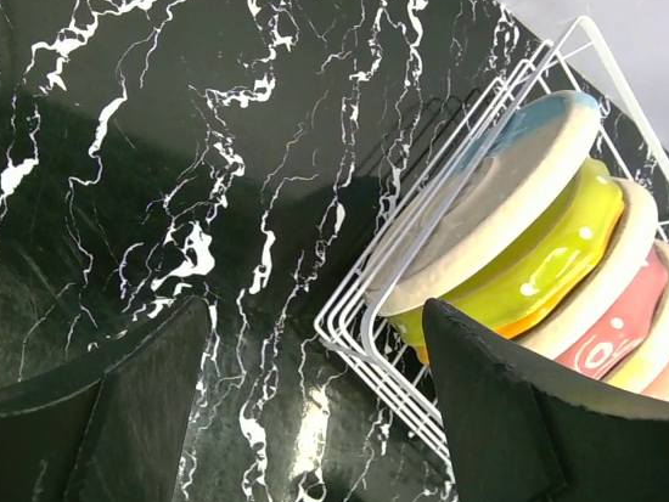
How much further from the lens than pixel (655, 452) is pixel (454, 492)? Answer in centimeters.
Answer: 40.7
Which is farther away in this picture, pixel (260, 388) or pixel (410, 348)?
Answer: pixel (410, 348)
How far is pixel (264, 323) from where the picture was taken? Answer in centimeters.
Answer: 37.1
If I drew a straight line from pixel (655, 452) to pixel (264, 323), how long would it be? Answer in centimeters.
Answer: 33.4
